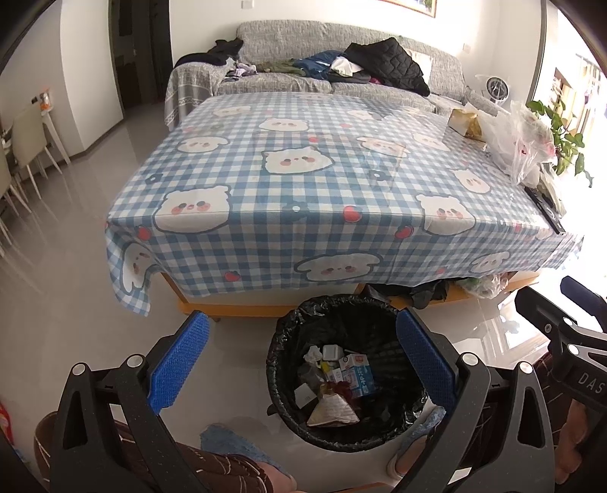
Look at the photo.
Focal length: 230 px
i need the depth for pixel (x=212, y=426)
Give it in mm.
428 millimetres
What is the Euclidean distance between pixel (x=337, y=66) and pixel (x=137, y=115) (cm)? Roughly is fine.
278 centimetres
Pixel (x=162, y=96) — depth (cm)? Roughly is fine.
239 centimetres
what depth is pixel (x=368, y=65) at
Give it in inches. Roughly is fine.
43 inches
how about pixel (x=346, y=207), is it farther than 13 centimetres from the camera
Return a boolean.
true
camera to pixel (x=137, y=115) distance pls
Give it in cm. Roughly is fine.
220 centimetres
